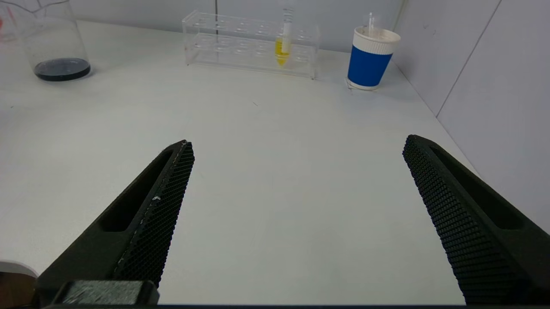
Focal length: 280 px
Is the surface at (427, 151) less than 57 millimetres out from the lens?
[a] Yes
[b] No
[b]
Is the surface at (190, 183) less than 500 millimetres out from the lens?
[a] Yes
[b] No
[a]
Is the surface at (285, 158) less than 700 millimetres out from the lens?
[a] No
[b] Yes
[b]
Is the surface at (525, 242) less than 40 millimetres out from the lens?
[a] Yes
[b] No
[b]
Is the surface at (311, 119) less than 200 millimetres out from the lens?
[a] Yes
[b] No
[b]
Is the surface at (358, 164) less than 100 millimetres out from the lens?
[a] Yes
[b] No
[b]
